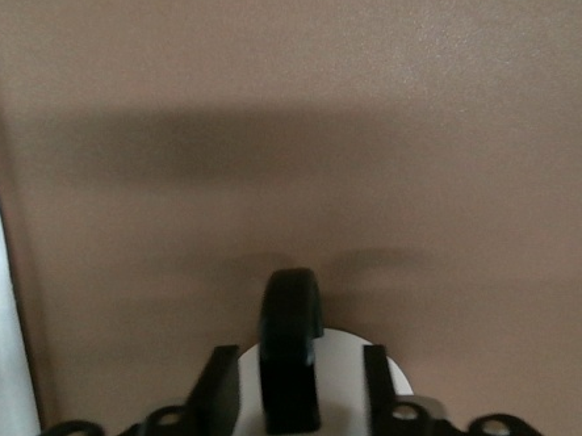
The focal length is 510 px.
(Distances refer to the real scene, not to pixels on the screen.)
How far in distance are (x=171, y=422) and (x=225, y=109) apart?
11.7 cm

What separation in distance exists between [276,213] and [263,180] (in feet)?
0.047

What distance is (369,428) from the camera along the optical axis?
0.127 metres

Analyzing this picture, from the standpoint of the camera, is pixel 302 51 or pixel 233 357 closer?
pixel 233 357

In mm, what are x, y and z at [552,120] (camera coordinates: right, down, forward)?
(101, -38, 187)

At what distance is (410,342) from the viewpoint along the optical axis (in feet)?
0.701

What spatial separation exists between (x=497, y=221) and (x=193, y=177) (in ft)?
0.401

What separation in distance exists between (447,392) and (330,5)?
166mm

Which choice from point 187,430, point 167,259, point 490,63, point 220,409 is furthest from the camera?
point 167,259

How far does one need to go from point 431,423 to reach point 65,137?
16.8 cm

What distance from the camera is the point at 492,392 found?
217 mm

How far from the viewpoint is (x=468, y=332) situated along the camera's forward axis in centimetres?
21.1

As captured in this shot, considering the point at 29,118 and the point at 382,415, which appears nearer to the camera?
the point at 382,415

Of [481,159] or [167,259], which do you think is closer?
[481,159]

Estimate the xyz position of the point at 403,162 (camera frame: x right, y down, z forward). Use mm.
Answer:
(44, -22, 196)

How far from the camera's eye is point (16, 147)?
206mm

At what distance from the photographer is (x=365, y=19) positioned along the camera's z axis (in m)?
0.184

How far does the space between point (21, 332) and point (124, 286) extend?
0.051 meters

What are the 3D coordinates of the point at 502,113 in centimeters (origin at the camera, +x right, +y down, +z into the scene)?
(8.2, -4.0, 18.8)

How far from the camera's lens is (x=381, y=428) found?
11.2 cm

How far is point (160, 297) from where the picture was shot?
218 millimetres

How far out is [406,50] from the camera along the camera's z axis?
0.185m

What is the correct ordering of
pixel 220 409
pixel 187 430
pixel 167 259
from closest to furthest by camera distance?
pixel 187 430
pixel 220 409
pixel 167 259
